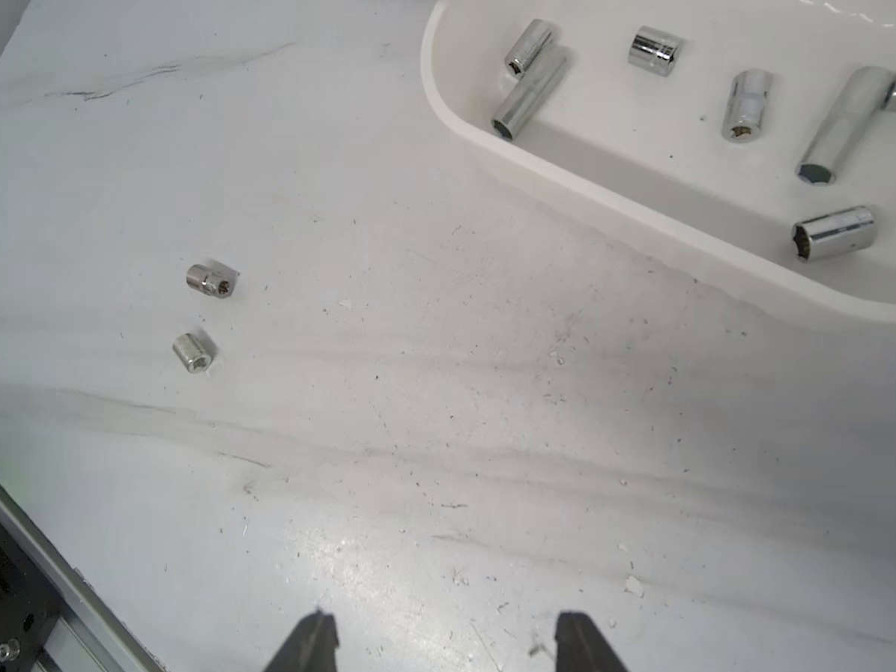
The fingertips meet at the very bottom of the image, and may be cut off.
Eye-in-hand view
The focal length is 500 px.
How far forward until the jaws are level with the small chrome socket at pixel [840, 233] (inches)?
6.0 inches
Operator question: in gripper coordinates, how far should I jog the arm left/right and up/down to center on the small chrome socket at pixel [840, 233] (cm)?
Right 16.7 centimeters; up 3.5 centimeters
